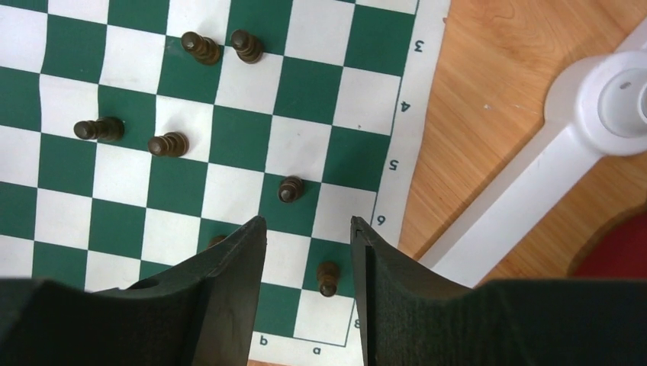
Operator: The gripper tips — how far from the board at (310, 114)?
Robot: 8.2 cm
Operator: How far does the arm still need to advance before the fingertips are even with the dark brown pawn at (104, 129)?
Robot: 6.8 cm
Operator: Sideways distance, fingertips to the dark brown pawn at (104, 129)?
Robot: left 12.4 cm
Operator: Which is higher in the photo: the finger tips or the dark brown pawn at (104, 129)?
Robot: the dark brown pawn at (104, 129)
